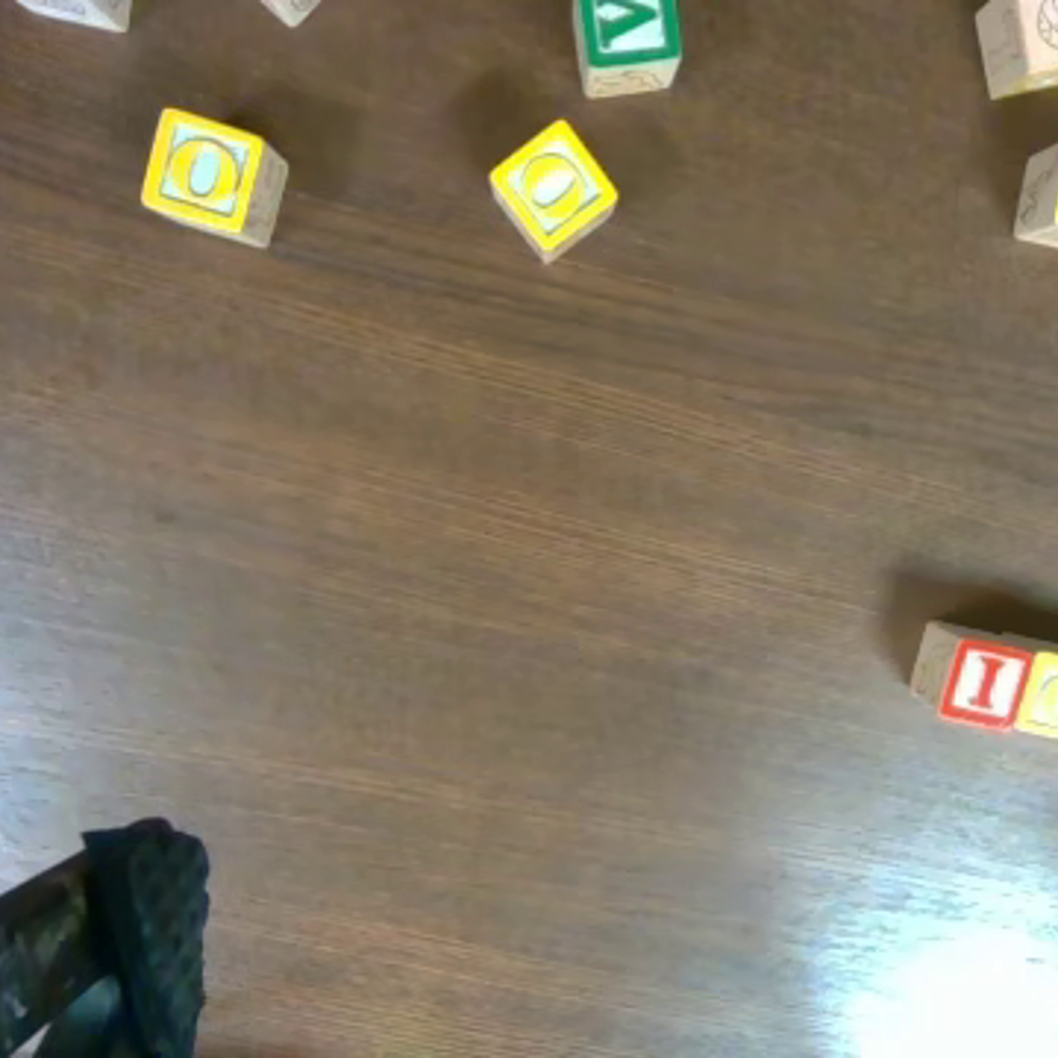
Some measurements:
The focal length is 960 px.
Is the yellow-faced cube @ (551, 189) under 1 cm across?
no
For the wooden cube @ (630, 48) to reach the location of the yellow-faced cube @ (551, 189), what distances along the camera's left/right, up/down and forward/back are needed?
2.5 cm left, 4.4 cm down and 0.2 cm forward
